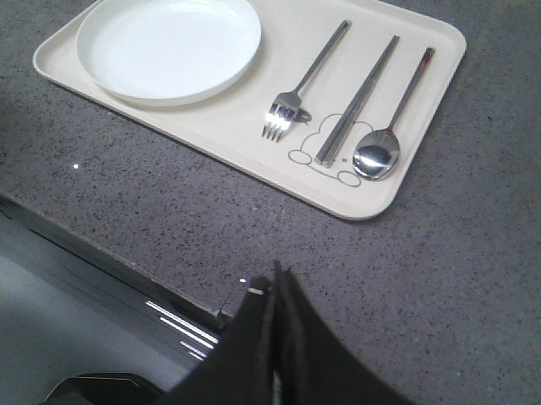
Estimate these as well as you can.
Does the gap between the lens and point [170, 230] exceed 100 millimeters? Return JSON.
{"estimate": true}
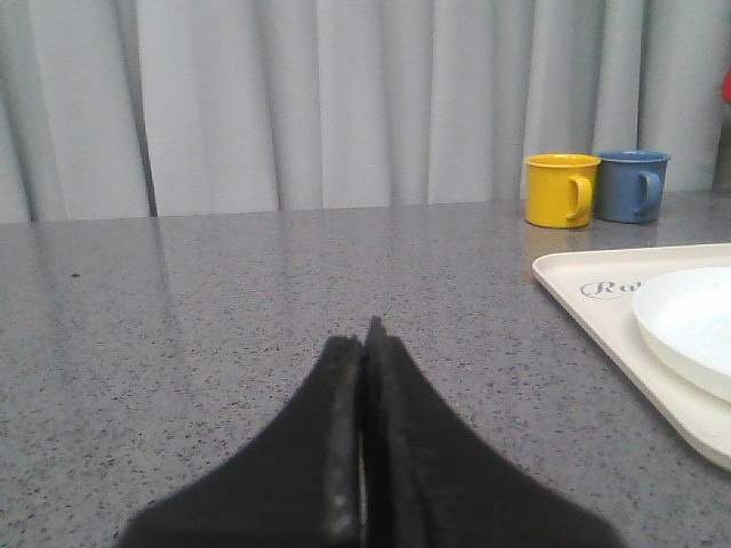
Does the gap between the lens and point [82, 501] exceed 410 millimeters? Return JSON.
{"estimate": false}
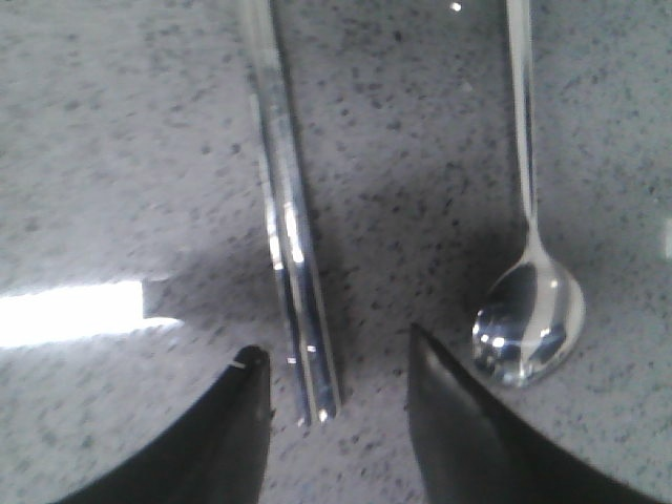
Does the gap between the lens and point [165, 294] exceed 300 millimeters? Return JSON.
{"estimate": false}
